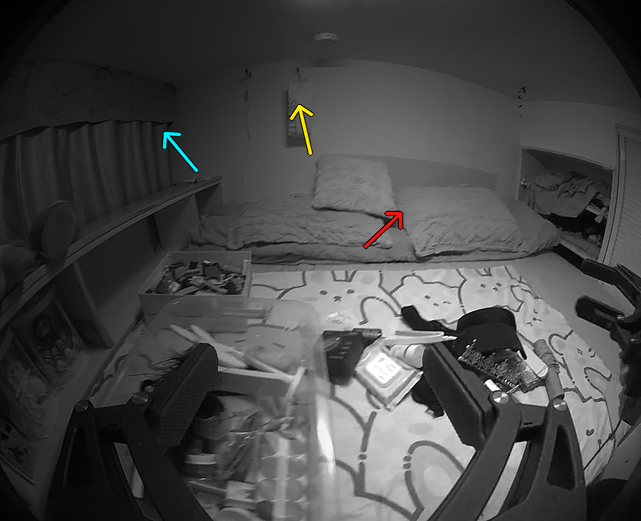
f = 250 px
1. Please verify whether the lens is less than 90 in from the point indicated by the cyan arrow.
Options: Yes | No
Yes
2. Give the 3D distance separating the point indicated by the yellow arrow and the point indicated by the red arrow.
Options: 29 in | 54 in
29 in
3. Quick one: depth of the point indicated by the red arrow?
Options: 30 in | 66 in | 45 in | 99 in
45 in
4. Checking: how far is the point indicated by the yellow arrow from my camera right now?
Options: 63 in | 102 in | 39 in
39 in
